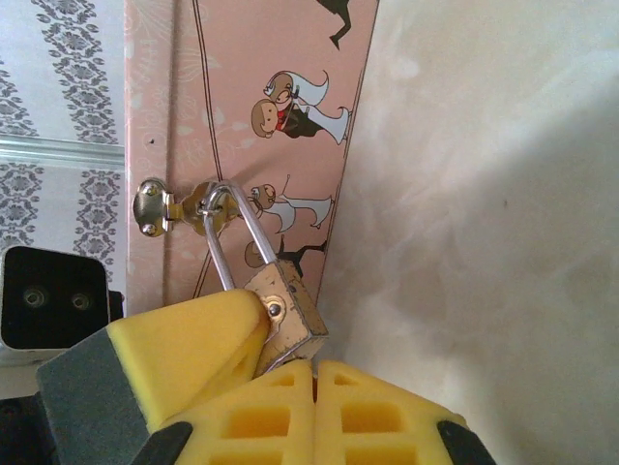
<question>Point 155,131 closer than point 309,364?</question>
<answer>No</answer>
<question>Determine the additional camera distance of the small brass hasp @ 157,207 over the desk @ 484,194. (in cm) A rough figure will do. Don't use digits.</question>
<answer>Five centimetres</answer>
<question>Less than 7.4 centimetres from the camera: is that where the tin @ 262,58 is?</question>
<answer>No</answer>
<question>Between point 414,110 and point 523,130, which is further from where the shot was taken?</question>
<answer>Point 414,110</answer>
